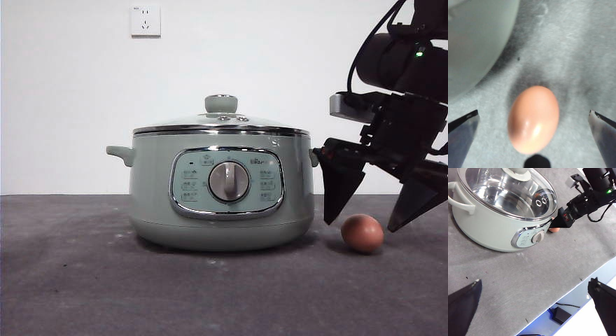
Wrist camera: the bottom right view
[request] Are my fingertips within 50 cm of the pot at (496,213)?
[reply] Yes.
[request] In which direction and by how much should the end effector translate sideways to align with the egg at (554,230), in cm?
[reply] Just about 6.4 cm right.
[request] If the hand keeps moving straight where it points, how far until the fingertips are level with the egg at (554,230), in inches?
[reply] 16.5 in.
